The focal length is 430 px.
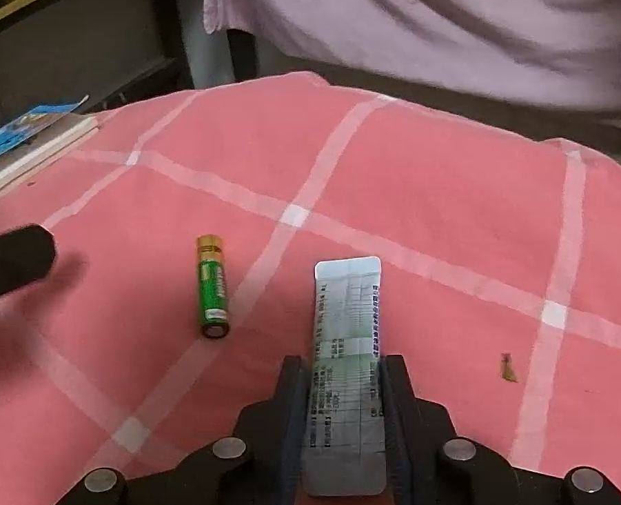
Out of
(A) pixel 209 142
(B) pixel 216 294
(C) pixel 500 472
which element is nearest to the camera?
(C) pixel 500 472

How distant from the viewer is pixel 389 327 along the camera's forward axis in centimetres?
13.2

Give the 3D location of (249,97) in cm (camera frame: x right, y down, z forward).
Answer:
(-3.5, -8.6, 22.5)

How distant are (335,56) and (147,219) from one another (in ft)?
2.633

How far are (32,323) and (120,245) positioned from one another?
5.0 centimetres

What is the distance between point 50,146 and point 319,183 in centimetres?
19.4

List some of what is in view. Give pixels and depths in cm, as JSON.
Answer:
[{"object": "narrow printed paper slip", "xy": [347, 342], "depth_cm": 12.5}, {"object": "green AA battery", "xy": [212, 290], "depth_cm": 14.0}, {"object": "pink-checked bench", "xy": [479, 226], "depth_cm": 15.3}]

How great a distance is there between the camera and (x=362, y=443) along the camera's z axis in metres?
0.103

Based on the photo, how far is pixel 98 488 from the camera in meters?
0.063

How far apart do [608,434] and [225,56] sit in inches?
50.26

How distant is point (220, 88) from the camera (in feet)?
0.784

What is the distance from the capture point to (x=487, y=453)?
0.236 feet

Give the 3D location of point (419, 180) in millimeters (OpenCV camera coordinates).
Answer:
(45, -30, 169)

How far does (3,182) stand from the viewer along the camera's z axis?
217mm

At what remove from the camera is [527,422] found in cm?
10.5

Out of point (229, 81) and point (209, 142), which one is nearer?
point (209, 142)

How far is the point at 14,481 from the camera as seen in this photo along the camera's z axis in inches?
3.75

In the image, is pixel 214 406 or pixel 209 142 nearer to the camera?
pixel 214 406
